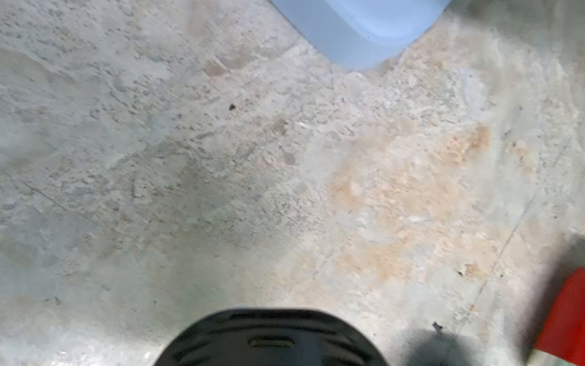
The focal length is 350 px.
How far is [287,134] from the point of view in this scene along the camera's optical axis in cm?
15.4

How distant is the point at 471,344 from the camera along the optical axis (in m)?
0.182

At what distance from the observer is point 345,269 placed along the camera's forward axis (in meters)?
0.161

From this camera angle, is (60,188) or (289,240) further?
(289,240)

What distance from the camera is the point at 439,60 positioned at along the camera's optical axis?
179 millimetres

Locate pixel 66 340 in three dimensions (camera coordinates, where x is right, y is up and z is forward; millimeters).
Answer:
(-87, -56, 124)

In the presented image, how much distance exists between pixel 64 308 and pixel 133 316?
0.082 feet

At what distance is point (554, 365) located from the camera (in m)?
0.173

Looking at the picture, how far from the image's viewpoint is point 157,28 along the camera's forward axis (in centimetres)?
13.9

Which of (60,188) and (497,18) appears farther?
(497,18)

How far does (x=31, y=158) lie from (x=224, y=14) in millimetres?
90

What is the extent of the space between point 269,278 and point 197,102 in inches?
2.94

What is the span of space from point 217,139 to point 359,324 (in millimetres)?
102

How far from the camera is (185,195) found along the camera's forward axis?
140 millimetres

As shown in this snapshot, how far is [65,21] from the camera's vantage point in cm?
12.9

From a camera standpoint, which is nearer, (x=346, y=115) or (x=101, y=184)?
(x=101, y=184)

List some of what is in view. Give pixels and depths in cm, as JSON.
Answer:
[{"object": "counter", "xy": [22, 145], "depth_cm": 12.3}]

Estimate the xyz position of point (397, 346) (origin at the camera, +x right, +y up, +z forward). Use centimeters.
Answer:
(5.1, -7.5, 16.9)
